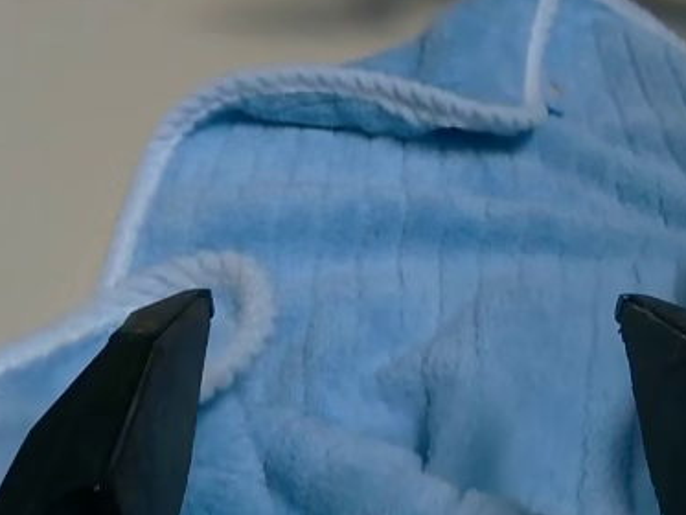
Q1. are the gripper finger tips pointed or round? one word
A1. Pointed

Q2. If you measured from the camera, would the towel at column 493, row 350 or point column 418, row 170 be closer? Return JSON.
A2. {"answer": "towel at column 493, row 350"}

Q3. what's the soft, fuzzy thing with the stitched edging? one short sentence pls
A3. It's a towel or similar plush cloth.

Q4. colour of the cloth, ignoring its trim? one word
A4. Blue

